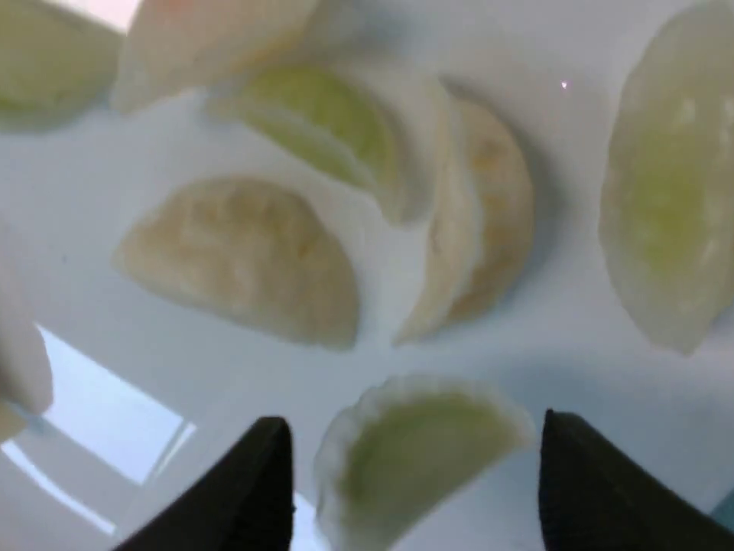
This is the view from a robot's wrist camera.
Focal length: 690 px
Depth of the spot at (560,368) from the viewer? About 7 inches
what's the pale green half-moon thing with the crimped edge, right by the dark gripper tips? looks like a dumpling
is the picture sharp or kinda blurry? it's kinda blurry and soft, with a bright glare patch at the lower left.
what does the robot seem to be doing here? it seems to be reaching in to pick up one of the dumplings.
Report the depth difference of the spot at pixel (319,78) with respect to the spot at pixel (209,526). About 3 inches
